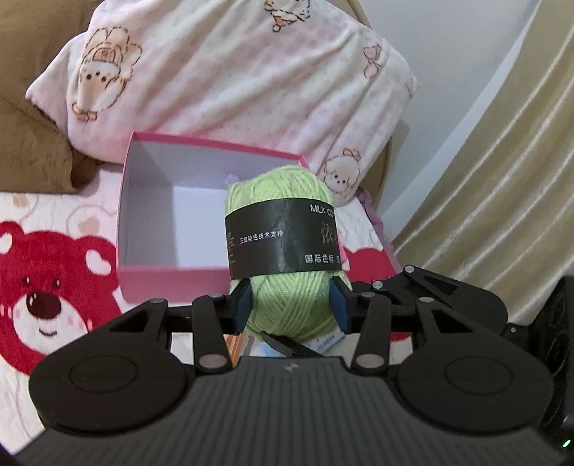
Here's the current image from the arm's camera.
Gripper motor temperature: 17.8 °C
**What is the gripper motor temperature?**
17.8 °C

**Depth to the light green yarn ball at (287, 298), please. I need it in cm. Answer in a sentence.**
The range from the camera to the light green yarn ball at (287, 298) is 13.0 centimetres.

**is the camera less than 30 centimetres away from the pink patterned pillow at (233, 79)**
nope

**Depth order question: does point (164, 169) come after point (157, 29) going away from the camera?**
yep

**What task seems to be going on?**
Putting yarn into a box, or taking it out.

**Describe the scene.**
A black gripper holds a light green ball of yarn with a black label in front of an open pink box with a pale inside. The box sits on bedding with a pink and red bear pattern, and a pale pink pillow lies behind it. Brown fabric is visible at the upper left, and a beige curtain hangs on the right.

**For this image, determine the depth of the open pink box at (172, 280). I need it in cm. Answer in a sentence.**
From the lens, the open pink box at (172, 280) is about 26.0 centimetres away.

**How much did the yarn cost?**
Can't tell from the photo.

